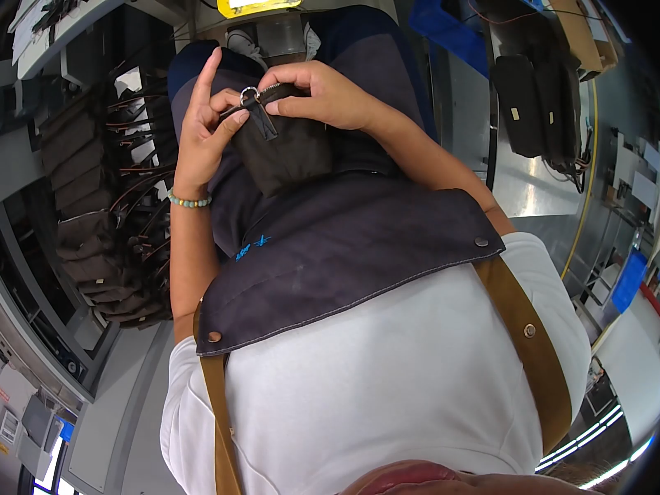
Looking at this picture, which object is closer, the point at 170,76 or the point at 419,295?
the point at 419,295

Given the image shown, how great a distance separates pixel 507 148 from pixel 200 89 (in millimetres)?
629

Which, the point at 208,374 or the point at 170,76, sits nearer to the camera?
the point at 208,374

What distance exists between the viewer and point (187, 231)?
28.1 centimetres

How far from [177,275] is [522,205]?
2.633ft

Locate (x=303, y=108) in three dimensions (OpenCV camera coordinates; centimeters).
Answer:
(-2.2, -12.8, 20.9)

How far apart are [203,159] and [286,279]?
0.517ft

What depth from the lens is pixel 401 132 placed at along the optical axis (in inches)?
9.89

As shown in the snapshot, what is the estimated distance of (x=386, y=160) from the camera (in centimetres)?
34.4

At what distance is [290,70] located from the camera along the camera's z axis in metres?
0.202

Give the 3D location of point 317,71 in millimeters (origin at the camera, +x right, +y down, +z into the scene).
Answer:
(-8, -172, 204)

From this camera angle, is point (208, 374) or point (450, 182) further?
point (450, 182)

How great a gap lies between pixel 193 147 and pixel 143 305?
503 mm

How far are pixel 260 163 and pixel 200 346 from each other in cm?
19.5

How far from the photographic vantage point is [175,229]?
27.8cm

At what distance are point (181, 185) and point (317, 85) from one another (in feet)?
0.606

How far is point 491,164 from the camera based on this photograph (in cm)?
50.4

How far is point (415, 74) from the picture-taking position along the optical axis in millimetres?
671

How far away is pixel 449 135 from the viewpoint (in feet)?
3.429

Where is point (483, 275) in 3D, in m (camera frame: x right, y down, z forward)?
(0.118, 0.020, 0.168)

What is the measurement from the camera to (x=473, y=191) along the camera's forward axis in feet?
0.942
